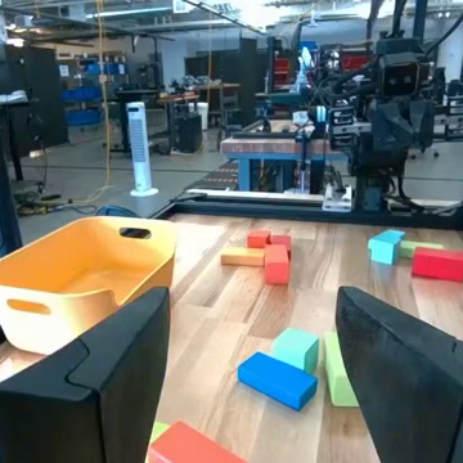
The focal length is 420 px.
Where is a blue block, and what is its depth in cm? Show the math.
Pixel: (278, 380)
Edge pixels: (245, 363), (312, 396)
Size in the image = sqrt((312 - 245)^2 + (396 - 363)^2) = 75 px
Actual size: about 6.1 cm
Depth = focal length * actual size / size in the image = 420 * 6.1 / 75 = 34.2 cm
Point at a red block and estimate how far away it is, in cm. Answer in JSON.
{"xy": [441, 264], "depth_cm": 51.8}
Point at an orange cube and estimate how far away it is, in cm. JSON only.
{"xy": [275, 257], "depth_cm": 53.4}
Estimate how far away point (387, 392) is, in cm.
8.1
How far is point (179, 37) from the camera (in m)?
5.07
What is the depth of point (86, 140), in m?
5.45
